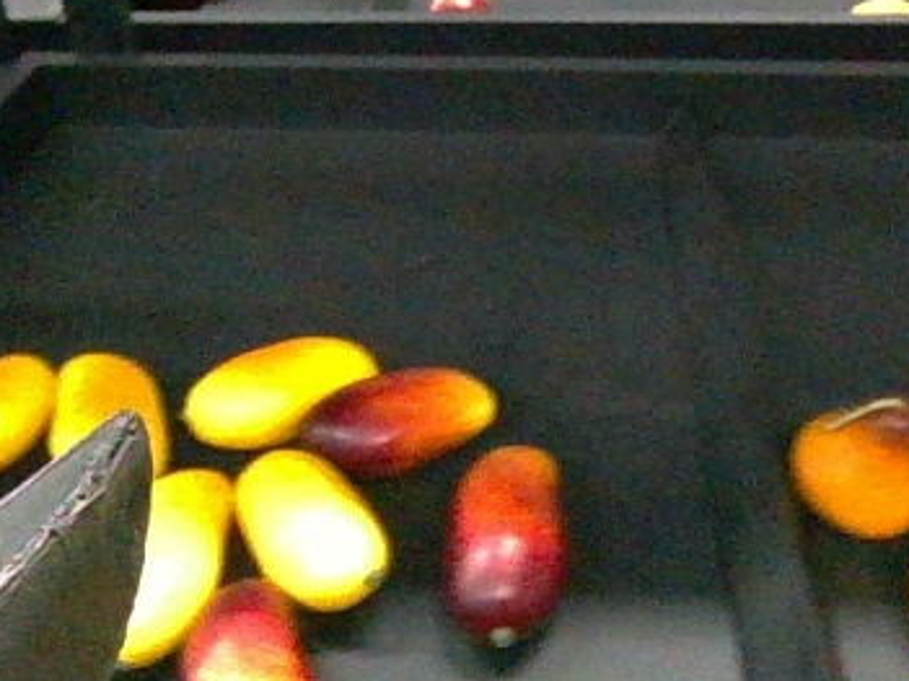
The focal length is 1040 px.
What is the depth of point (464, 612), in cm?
50.3
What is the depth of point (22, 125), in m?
0.924
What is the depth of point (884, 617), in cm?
51.8
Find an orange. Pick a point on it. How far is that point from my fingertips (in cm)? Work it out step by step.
Where the fingertips would meet: at (568, 456), depth ~ 10.0 cm
Orange: at (863, 469), depth ~ 55.3 cm
Ahead = object depth - fingertip depth = 55.3 - 10.0 = 45.3 cm
Right of the fingertips ~ 19.5 cm
Down from the fingertips ~ 11.0 cm
Straight-line distance = sqrt(ahead**2 + right**2 + down**2) = sqrt(45.3**2 + 19.5**2 + 11.0**2) = 50.5 cm
